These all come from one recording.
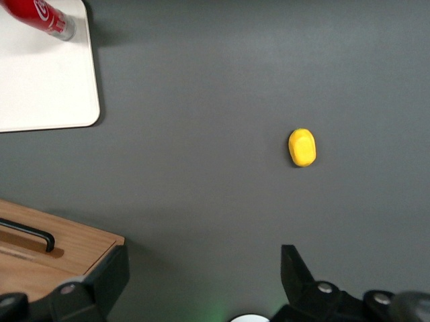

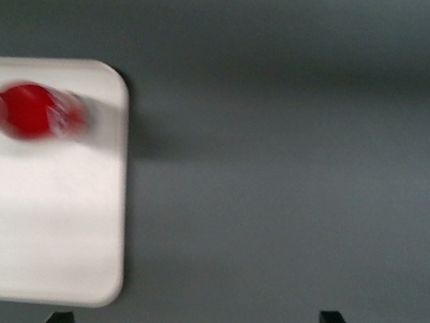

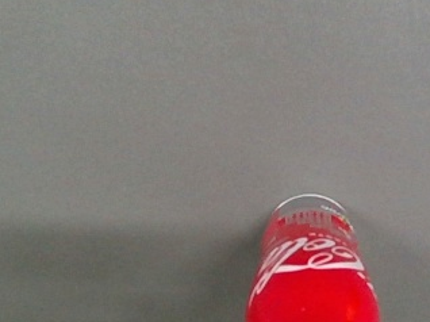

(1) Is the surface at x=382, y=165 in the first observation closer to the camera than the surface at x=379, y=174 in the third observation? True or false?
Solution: false
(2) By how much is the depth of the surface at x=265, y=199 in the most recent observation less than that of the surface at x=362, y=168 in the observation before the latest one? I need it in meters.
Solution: 0.158 m
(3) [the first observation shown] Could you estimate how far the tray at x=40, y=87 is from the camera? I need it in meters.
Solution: 0.556 m
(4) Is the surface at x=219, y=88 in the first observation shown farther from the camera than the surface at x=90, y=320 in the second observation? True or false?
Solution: true
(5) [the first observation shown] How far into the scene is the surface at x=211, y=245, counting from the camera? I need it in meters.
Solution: 0.610 m
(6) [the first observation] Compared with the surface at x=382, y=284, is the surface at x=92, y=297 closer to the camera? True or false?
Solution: true
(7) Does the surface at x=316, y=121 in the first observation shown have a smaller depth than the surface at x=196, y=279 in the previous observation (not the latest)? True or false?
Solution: false
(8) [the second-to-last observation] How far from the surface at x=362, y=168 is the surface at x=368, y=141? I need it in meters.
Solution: 0.030 m
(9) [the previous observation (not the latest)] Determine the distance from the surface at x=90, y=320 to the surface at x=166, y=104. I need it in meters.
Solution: 0.263 m
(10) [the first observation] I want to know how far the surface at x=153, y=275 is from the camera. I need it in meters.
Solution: 0.623 m
